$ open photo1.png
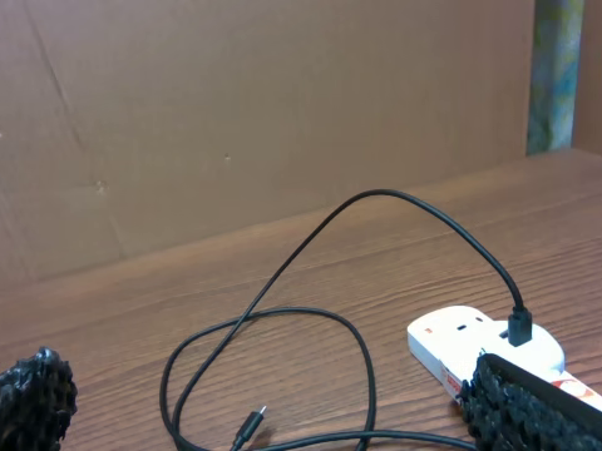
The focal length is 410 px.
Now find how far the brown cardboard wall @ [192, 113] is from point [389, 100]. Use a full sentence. The vector from point [389, 100] to the brown cardboard wall @ [192, 113] has a length of 284 millimetres.
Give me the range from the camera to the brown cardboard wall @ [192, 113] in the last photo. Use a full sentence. The camera sees the brown cardboard wall @ [192, 113] in the last photo at a depth of 558 millimetres.
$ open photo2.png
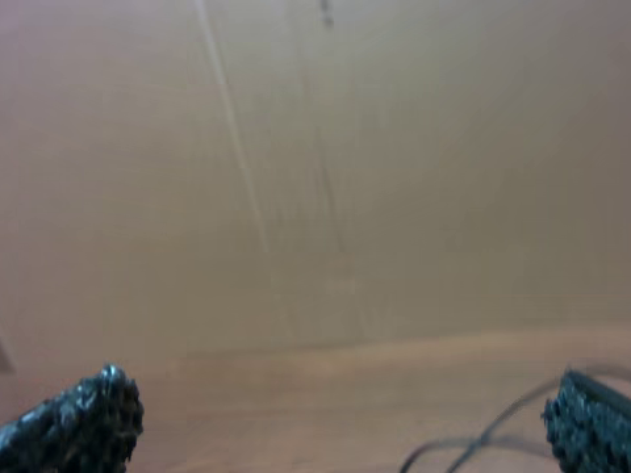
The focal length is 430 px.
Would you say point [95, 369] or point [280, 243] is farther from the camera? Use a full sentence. Of point [95, 369] and point [280, 243], the one sitting further away is point [95, 369].
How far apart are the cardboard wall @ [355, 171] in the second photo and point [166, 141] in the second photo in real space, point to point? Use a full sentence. Going straight from the cardboard wall @ [355, 171] in the second photo to point [166, 141] in the second photo covers 326 millimetres.
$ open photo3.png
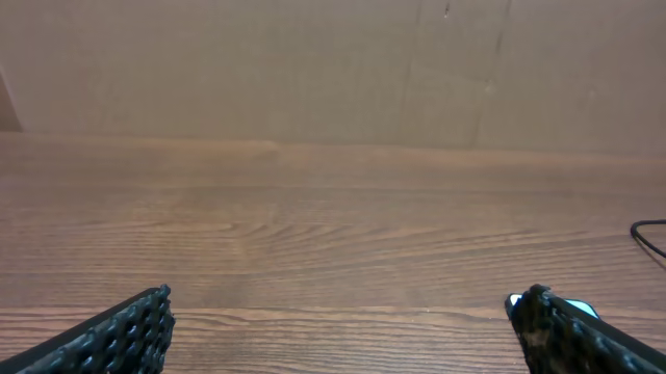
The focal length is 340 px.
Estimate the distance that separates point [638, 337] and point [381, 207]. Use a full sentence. A straight line from point [638, 337] to point [381, 207] would be 275 millimetres long.
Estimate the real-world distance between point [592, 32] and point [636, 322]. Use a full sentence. Point [592, 32] and point [636, 322] are 478 millimetres apart.
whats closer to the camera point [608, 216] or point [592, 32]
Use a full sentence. Depth-wise, of point [608, 216] and point [592, 32], the nearer is point [608, 216].
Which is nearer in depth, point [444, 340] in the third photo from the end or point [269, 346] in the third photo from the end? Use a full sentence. In the comparison between point [444, 340] in the third photo from the end and point [269, 346] in the third photo from the end, the closer to the camera is point [444, 340] in the third photo from the end.
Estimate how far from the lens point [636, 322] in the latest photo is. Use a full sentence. The distance from the camera to point [636, 322] in the latest photo is 304 millimetres.
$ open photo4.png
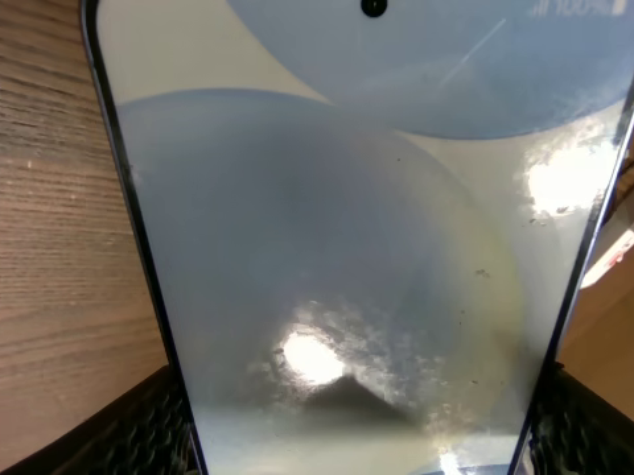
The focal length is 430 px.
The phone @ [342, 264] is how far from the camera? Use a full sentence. The distance from the camera to the phone @ [342, 264] comes out to 72 millimetres.
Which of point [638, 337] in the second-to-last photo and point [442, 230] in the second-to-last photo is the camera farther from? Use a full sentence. Given point [638, 337] in the second-to-last photo and point [442, 230] in the second-to-last photo, the farther one from the lens is point [442, 230] in the second-to-last photo.
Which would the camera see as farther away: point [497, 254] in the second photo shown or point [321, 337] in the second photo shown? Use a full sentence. Of point [497, 254] in the second photo shown and point [321, 337] in the second photo shown, the one with the larger depth is point [321, 337] in the second photo shown.
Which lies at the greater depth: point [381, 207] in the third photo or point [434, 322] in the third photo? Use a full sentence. Of point [381, 207] in the third photo and point [434, 322] in the third photo, the camera is farther from point [381, 207] in the third photo.
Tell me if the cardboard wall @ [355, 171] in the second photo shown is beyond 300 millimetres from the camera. yes
